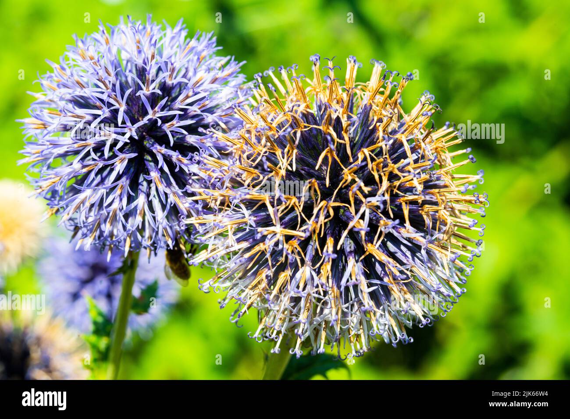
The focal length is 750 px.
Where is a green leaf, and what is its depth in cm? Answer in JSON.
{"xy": [98, 334], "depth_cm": 15.8}
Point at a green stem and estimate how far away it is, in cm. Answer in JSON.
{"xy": [122, 315], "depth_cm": 14.4}
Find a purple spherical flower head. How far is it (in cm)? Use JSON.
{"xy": [130, 130], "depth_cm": 13.0}
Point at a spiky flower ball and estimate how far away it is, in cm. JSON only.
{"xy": [340, 212], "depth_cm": 12.8}
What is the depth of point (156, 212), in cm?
13.1
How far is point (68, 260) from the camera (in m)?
0.187
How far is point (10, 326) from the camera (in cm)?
17.9
